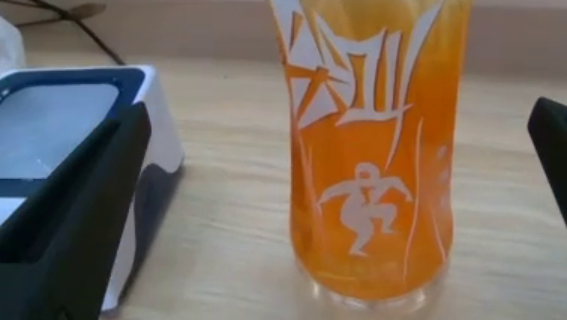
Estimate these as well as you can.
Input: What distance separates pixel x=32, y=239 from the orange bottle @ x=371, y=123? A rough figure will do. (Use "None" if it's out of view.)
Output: Around 0.10m.
